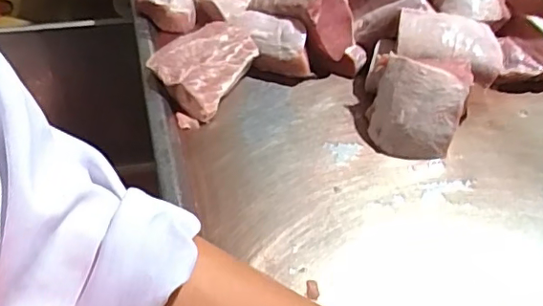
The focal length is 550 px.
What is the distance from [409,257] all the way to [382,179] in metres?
0.13

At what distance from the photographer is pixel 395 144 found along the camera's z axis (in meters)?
0.85

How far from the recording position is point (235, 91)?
0.94 meters

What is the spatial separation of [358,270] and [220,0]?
61.2 cm

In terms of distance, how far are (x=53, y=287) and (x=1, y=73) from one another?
11.3cm

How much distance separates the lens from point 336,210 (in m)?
0.76

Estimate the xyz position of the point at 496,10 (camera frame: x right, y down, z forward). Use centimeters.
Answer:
(39.5, -25.1, 96.8)

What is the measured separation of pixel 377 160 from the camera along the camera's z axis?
2.778ft

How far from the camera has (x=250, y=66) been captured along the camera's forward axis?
3.181ft

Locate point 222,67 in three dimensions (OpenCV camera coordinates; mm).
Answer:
(-81, -140, 902)

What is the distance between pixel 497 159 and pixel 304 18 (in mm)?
395

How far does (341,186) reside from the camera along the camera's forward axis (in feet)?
2.62

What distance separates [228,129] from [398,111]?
0.27 m

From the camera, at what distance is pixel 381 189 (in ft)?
2.64

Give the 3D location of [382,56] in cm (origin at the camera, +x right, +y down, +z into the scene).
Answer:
(17.7, -15.3, 87.7)

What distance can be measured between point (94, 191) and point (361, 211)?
1.693 feet

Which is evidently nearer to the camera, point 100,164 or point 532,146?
point 100,164

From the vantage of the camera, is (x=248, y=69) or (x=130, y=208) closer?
(x=130, y=208)

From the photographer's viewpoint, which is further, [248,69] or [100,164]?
[248,69]

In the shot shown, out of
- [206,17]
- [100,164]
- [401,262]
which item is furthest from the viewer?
[206,17]

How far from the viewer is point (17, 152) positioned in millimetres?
276

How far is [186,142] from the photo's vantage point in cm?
85.0

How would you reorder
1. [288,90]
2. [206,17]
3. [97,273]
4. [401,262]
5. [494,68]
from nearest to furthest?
[97,273], [401,262], [494,68], [288,90], [206,17]
